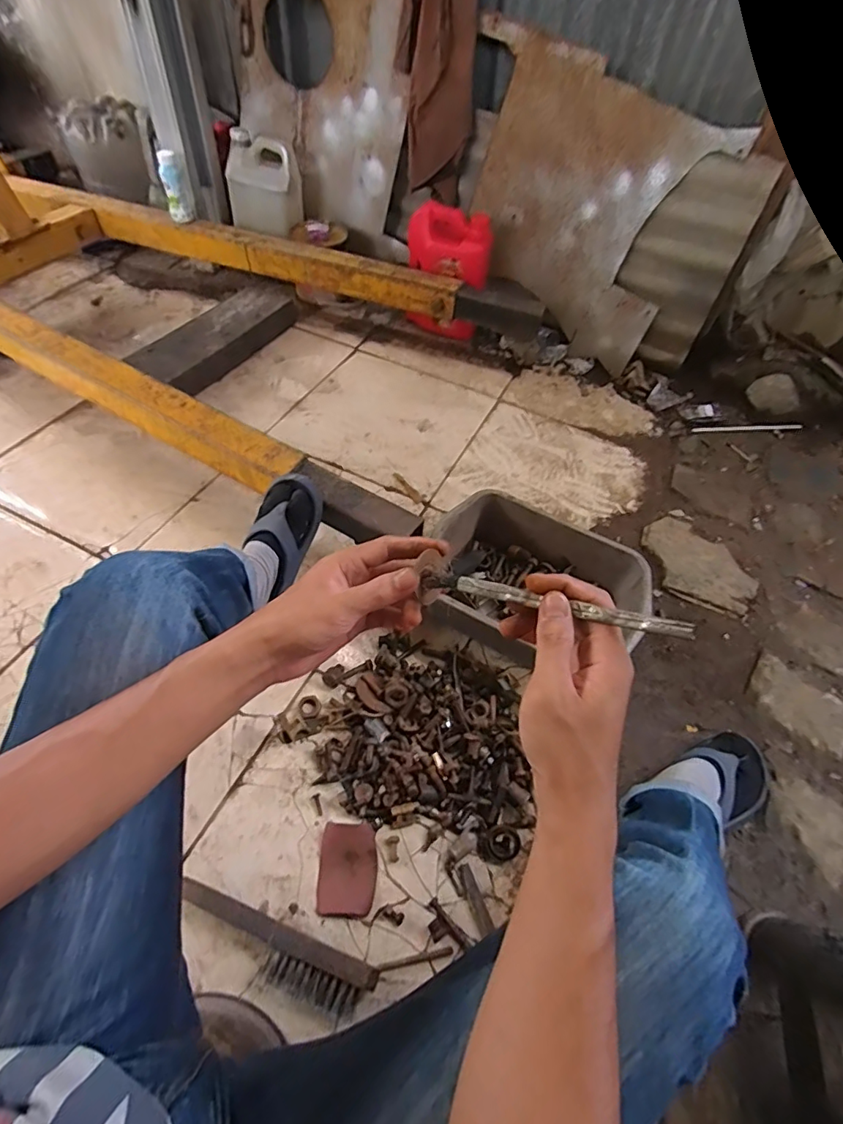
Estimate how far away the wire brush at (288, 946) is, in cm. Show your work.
Opposite edges: (183, 891), (374, 989)
Physical size across the view ≈ 24.7 cm
Size in the image = √((374 − 183)² + (989 − 891)²) = 215 px
Focal length ≈ 520 px
Depth = focal length × physical size ÷ size in the image = 520 × 24.7 ÷ 215 = 59.7 cm
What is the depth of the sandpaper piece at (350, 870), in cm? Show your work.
Opposite edges: (351, 823), (344, 918)
Physical size across the view ≈ 12.2 cm
Size in the image = √((351 − 344)² + (918 − 823)²) = 95 px
Depth = focal length × physical size ÷ size in the image = 520 × 12.2 ÷ 95 = 66.8 cm
